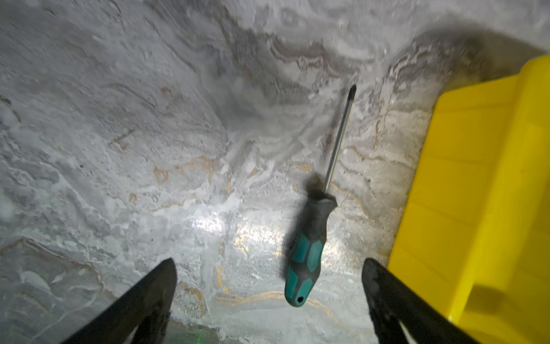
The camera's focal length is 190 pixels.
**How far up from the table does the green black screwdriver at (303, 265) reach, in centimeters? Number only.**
3.2

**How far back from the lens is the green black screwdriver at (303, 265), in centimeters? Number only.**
17.5

